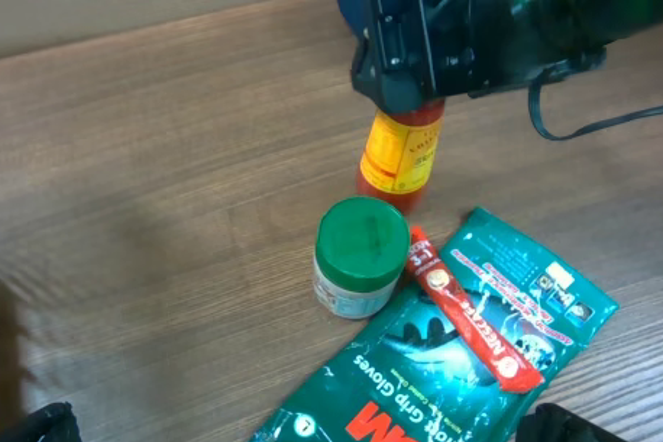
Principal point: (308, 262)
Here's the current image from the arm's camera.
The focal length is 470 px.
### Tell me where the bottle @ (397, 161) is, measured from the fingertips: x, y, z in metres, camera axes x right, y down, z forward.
(0.070, -0.110, 0.263)

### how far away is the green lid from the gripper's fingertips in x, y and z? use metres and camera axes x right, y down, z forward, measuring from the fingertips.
(0.038, -0.045, 0.229)

